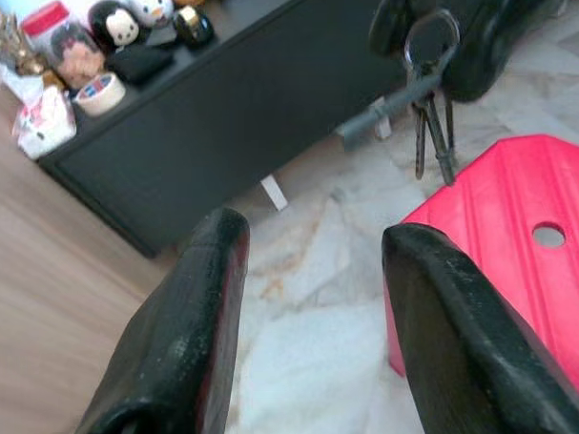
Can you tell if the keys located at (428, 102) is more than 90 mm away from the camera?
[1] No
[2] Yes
[2]
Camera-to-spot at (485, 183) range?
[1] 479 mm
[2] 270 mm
[1]
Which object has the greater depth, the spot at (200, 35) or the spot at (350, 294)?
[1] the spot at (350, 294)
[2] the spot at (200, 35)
[1]
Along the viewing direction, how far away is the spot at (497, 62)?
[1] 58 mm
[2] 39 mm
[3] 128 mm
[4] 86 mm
[3]
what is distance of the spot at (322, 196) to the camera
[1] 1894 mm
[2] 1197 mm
[2]
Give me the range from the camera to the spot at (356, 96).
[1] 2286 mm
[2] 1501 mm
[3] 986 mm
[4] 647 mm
[3]
